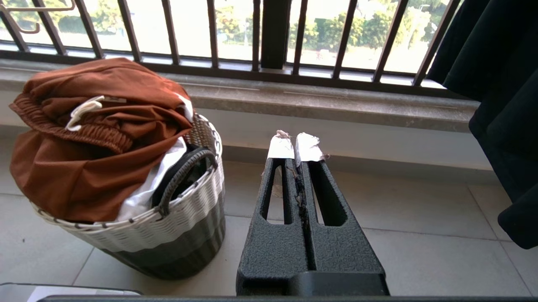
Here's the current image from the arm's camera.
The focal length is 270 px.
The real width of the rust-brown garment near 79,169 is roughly 0.272 meters.
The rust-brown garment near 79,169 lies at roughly 0.441 meters from the camera.
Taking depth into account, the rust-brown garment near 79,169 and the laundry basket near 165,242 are 0.214 meters apart.
